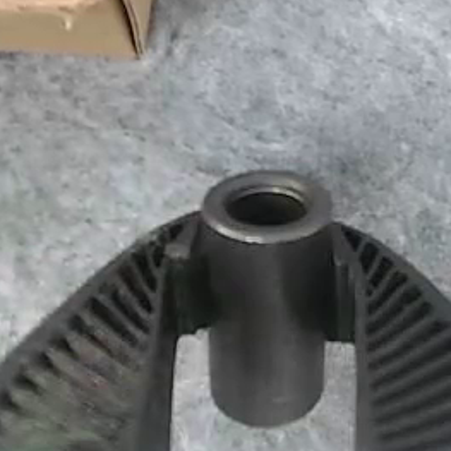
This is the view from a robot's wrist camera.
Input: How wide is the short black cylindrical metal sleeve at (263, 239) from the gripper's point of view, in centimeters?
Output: 1.9cm
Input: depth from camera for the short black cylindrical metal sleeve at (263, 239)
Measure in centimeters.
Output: 11.1cm
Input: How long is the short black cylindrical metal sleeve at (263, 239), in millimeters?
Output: 41mm
